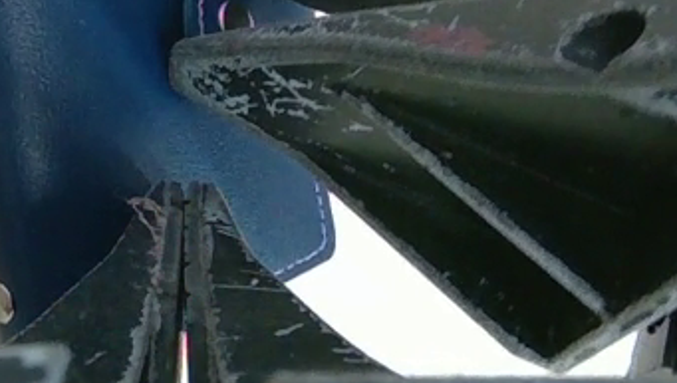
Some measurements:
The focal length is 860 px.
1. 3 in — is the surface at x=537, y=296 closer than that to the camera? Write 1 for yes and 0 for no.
0
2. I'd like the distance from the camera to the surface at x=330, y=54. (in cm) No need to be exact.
13 cm
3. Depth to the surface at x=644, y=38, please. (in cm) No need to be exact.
9 cm
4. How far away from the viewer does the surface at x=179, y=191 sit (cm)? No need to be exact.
14 cm
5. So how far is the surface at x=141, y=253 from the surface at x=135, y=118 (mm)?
50 mm
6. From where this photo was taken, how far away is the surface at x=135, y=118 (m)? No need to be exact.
0.15 m
